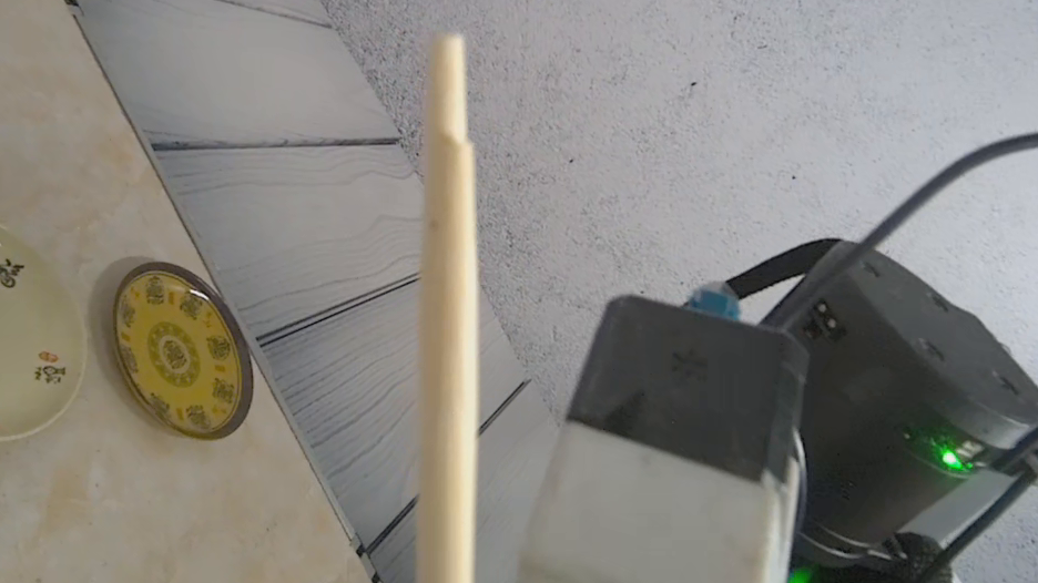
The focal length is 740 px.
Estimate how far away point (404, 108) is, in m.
0.729
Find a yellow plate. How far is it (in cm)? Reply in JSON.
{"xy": [177, 334], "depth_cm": 62.8}
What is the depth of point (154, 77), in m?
0.787
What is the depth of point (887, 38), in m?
0.600
